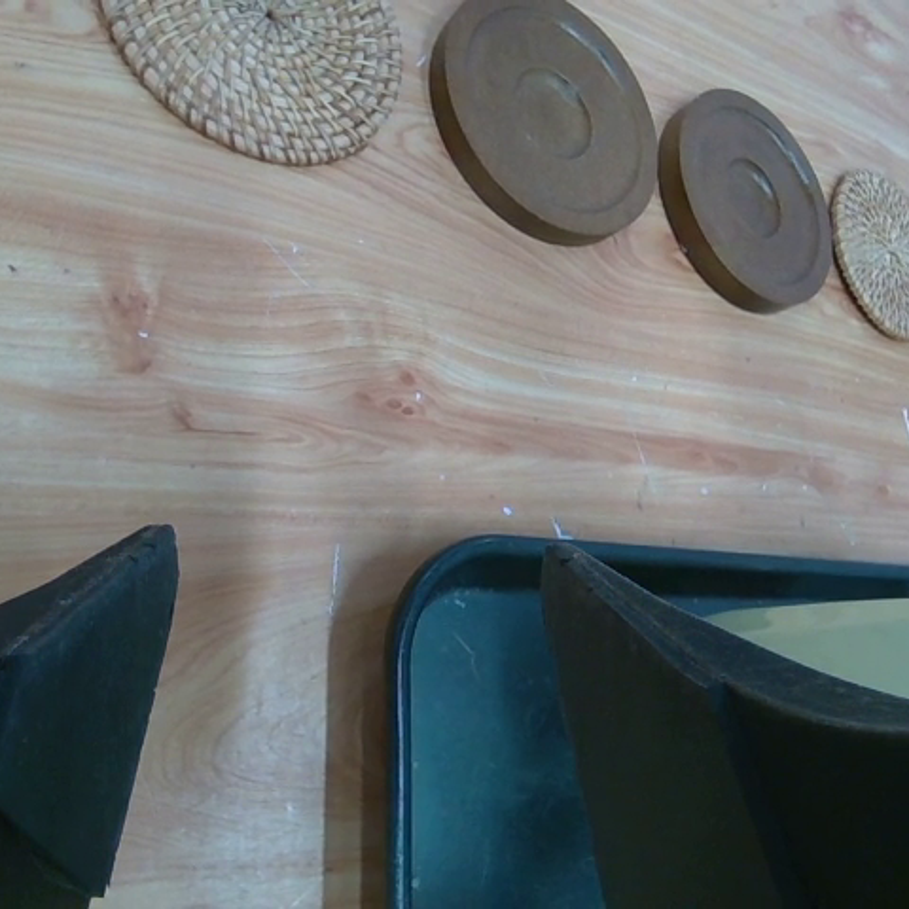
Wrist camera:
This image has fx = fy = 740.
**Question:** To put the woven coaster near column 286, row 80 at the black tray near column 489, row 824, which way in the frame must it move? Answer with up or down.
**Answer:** down

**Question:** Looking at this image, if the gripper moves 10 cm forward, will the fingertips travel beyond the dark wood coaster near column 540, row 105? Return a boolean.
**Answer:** false

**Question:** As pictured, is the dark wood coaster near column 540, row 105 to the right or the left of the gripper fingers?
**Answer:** right

